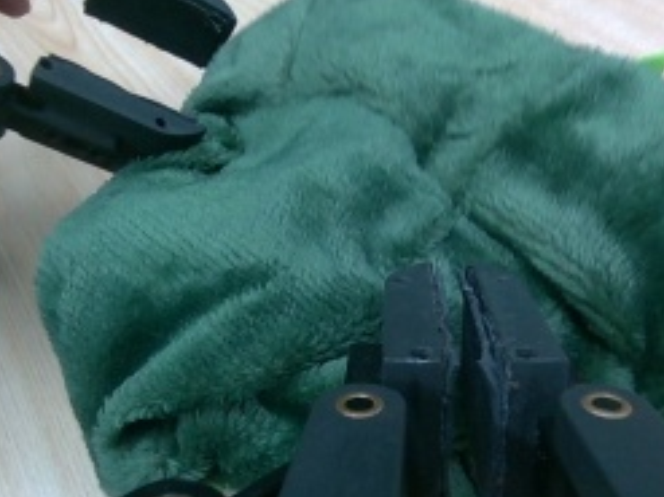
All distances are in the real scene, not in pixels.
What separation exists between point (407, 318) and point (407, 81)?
0.080m

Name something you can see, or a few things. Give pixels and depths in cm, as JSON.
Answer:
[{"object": "cloth", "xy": [409, 181], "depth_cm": 12.7}]

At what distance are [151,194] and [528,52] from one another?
0.311 ft

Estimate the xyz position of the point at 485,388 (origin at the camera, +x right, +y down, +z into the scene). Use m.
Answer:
(0.021, 0.019, 0.076)

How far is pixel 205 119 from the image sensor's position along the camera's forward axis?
16.0 centimetres

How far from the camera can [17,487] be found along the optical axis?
0.602 ft

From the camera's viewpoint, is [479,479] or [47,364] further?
[47,364]

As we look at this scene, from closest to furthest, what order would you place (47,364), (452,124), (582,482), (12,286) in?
1. (582,482)
2. (452,124)
3. (47,364)
4. (12,286)

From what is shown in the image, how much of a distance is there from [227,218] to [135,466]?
5.1 cm

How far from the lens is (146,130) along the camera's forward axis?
0.147m

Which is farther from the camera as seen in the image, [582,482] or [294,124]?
[294,124]

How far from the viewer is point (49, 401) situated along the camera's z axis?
199 mm

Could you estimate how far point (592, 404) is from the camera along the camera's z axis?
65mm

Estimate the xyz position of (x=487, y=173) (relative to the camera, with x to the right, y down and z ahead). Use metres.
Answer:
(0.034, -0.017, 0.126)

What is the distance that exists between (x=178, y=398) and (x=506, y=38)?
0.118m

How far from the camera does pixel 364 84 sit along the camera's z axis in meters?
0.148

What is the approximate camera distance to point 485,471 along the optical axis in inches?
2.95

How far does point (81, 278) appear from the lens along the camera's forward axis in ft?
0.338
